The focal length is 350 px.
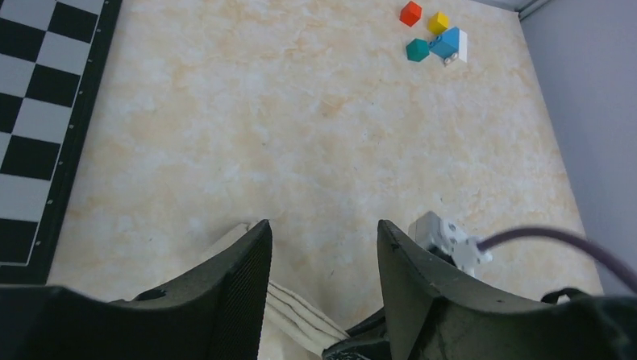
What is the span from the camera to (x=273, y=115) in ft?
1.444

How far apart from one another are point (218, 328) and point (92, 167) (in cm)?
33.4

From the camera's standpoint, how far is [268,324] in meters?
0.375

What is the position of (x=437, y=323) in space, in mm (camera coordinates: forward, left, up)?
(68, -24, -29)

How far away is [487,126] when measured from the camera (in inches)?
24.75

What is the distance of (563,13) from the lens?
753mm

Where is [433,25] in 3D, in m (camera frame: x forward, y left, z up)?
(0.609, -0.202, 0.272)

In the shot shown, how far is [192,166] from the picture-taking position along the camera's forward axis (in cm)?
38.0

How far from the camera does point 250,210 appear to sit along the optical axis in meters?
0.397

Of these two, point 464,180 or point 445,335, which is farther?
point 464,180

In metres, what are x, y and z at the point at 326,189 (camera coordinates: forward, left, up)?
(0.447, -0.010, -0.013)

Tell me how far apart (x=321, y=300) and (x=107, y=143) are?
0.932ft

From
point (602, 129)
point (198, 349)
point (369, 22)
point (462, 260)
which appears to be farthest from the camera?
point (602, 129)

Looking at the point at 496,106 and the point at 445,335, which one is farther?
the point at 496,106

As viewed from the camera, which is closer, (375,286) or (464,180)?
(375,286)

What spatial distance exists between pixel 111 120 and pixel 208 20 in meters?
0.174

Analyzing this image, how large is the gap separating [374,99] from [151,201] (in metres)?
0.336

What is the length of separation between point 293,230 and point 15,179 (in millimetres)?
262

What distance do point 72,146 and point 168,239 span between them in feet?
0.397

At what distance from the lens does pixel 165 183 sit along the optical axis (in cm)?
36.4

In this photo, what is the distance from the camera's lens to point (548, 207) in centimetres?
64.9

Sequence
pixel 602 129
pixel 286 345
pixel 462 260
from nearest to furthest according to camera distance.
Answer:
pixel 462 260 → pixel 286 345 → pixel 602 129

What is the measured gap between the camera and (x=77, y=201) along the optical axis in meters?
0.326
